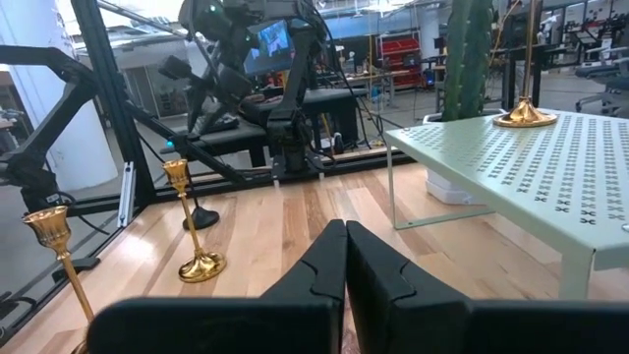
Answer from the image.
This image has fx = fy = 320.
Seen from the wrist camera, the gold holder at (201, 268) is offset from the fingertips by 167 mm to the left.
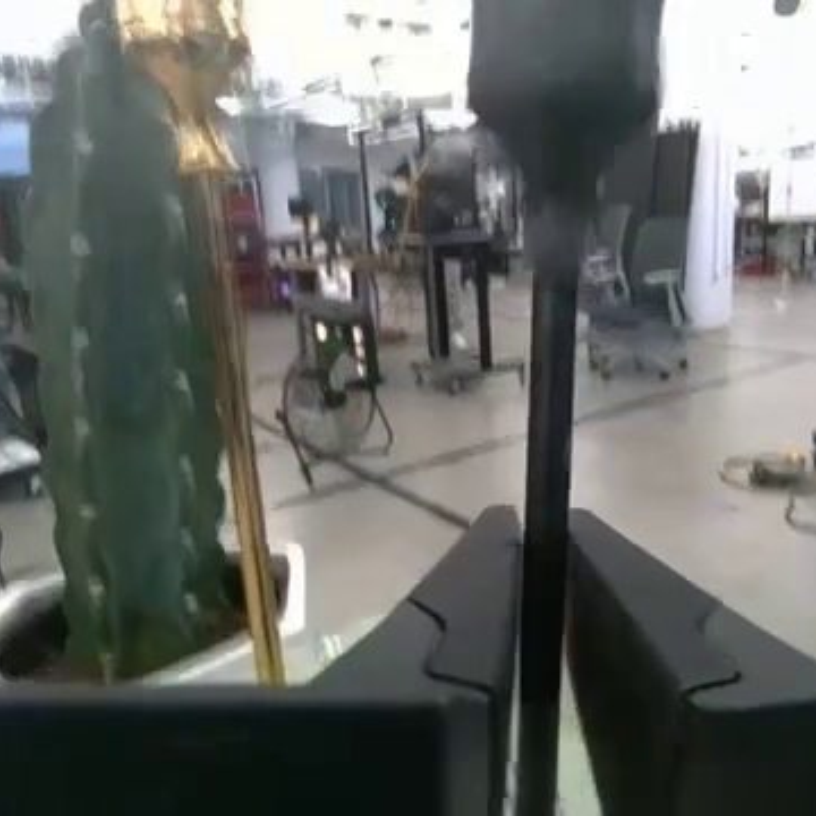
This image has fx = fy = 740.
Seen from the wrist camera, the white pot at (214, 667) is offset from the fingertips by 94 mm to the left.
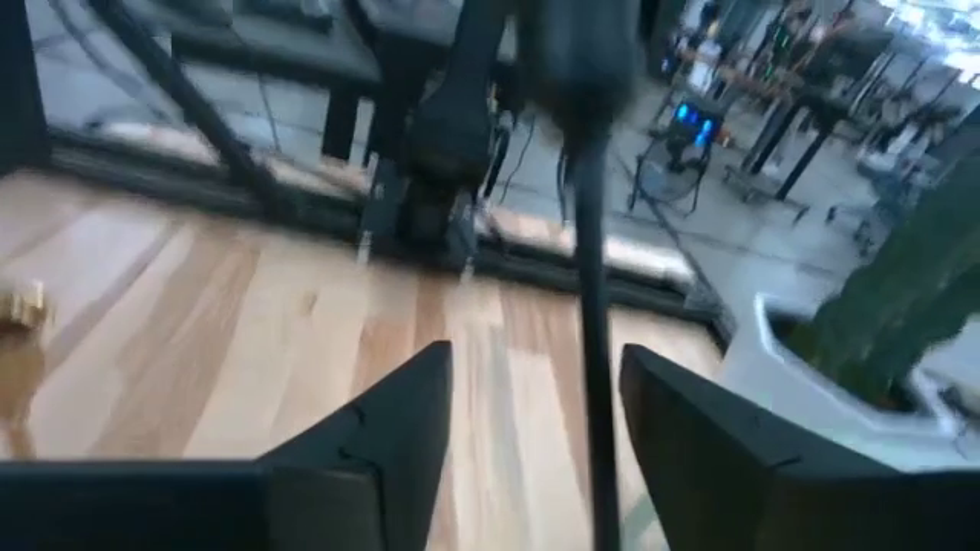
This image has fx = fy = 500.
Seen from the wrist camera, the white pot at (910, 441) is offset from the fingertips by 220 mm to the right.
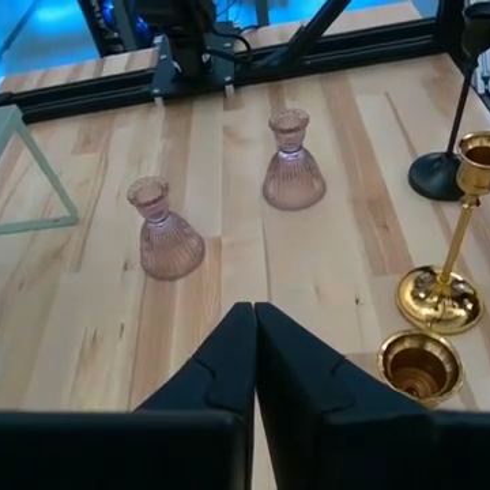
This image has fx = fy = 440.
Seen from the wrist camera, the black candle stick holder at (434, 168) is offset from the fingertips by 218 mm to the right.
